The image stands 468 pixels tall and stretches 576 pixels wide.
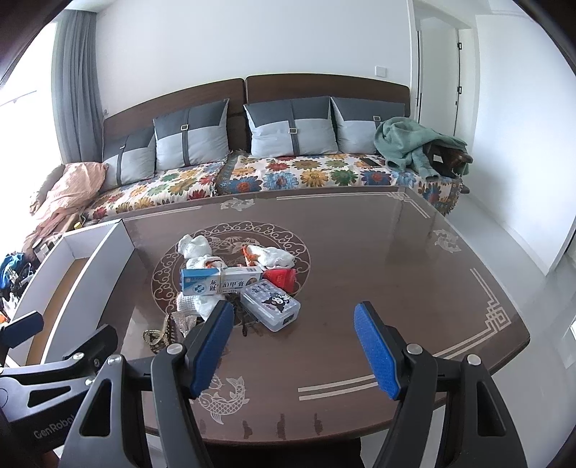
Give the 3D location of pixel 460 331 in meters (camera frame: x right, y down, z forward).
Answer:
(0.319, 0.159, 0.306)

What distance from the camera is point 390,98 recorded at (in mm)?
1309

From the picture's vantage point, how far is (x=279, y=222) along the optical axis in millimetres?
601

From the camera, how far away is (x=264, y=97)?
4.212 ft

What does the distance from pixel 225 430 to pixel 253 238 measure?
43.0 cm

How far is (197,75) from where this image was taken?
3.780 ft

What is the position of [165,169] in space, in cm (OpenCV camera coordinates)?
(-88.4, -54.7, 130.0)

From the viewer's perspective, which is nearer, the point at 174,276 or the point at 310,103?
the point at 174,276

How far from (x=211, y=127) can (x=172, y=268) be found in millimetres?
1161

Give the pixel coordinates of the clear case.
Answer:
(270, 304)

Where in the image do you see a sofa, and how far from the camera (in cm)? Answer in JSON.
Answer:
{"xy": [288, 176], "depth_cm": 104.7}

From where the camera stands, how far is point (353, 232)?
0.556m

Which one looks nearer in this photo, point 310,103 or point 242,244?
point 242,244

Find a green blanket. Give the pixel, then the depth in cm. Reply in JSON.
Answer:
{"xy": [413, 145], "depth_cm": 108.6}

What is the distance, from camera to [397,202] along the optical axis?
2.245ft

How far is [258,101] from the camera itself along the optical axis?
4.246 feet

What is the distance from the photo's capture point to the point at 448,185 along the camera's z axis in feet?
3.570

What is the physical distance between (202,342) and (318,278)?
1.208ft

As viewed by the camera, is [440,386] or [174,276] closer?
[440,386]

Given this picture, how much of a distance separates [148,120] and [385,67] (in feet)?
6.228
